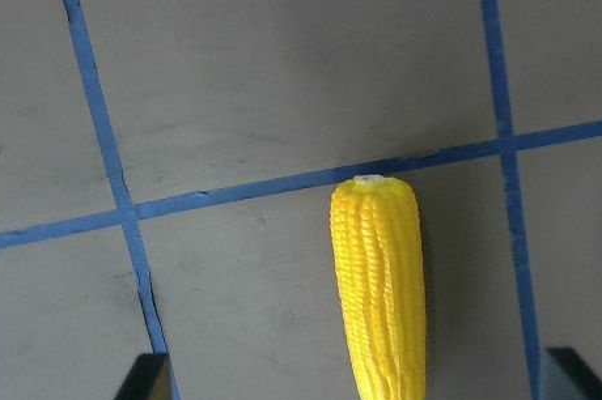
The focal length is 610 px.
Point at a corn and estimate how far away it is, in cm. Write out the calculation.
Location: (376, 241)
Endpoints: (343, 320), (424, 312)
Span in pixels = √((424 − 343)² + (320 − 312)²) = 81 px
True span ≈ 4.8 cm
Distance from the camera = focal length × true span ÷ span in pixels = 610 × 4.8 ÷ 81 = 36.1 cm
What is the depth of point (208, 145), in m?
0.37
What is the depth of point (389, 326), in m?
0.35
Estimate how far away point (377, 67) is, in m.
0.36
